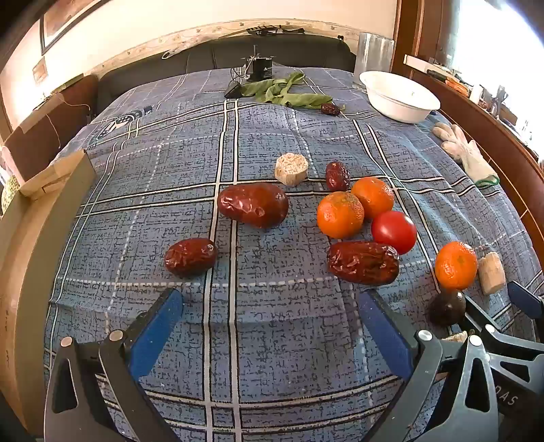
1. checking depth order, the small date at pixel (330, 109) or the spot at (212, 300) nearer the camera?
The spot at (212, 300)
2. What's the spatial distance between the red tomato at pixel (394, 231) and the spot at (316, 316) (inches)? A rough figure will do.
About 3 inches
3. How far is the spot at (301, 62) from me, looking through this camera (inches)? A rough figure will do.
About 36 inches
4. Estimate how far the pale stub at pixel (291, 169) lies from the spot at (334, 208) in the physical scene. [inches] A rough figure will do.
About 2 inches
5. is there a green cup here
No
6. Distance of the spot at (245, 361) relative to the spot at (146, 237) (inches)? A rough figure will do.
About 4 inches
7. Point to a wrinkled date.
(363, 262)
